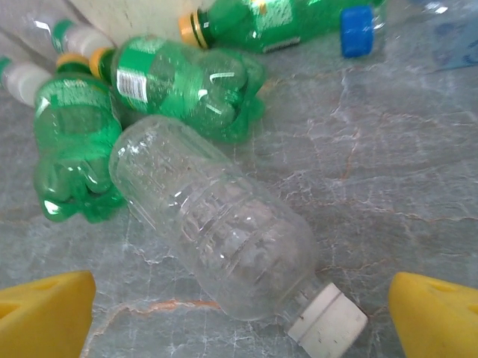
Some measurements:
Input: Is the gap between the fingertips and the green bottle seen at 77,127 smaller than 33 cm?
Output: Yes.
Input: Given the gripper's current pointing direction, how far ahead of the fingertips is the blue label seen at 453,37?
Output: 12.8 cm.
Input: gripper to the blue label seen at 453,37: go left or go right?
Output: My answer: right.
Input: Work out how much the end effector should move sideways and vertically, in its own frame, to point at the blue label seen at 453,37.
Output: Go 12.9 cm right and 7.2 cm up.
